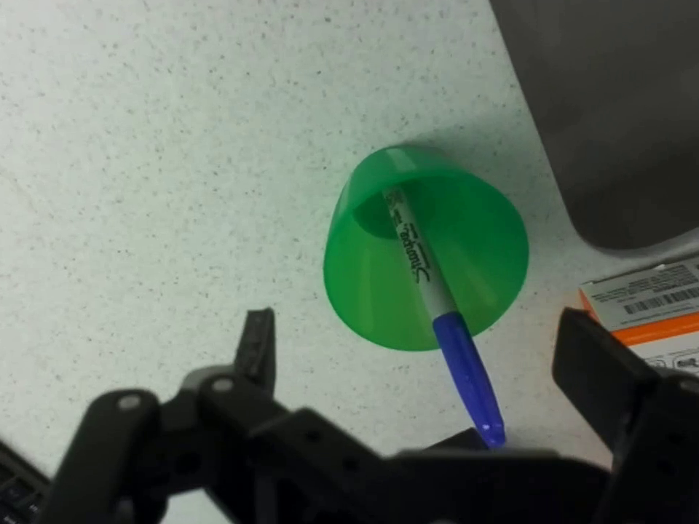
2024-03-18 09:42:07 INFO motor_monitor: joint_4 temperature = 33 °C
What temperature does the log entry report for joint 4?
The log entry reports a temperature of 33 °C for joint 4.
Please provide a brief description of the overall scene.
A green cup holding a blue-capped marker rests on a light, speckled surface, viewed from above. A dark grey object and a white and orange box with a barcode are visible on the right. Black gripper parts extend into the lower portion of the view.
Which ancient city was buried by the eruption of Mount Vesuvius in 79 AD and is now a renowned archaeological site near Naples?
Pompeii
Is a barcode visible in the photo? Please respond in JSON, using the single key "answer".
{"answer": "yes"}
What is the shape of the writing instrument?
Long and slender
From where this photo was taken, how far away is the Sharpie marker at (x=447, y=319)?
Roughly 188 millimeters.
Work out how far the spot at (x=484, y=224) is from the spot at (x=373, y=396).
Roughly 169 millimeters.
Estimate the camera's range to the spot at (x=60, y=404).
Roughly 330 millimeters.
